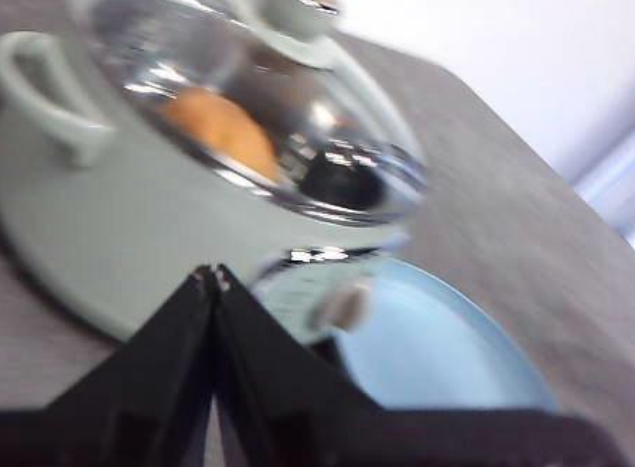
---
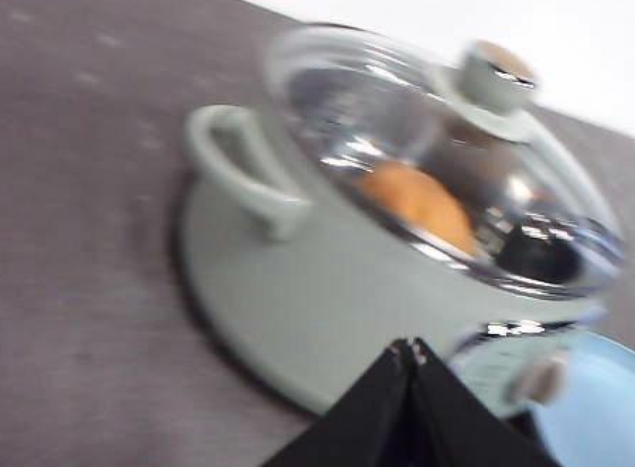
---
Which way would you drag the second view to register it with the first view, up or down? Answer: Up
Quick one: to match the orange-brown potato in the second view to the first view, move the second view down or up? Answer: Up
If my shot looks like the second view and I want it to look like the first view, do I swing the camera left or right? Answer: Right
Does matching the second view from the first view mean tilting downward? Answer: No
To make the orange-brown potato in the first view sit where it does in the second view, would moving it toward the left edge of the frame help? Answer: No
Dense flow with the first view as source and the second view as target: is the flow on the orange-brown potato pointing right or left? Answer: Right
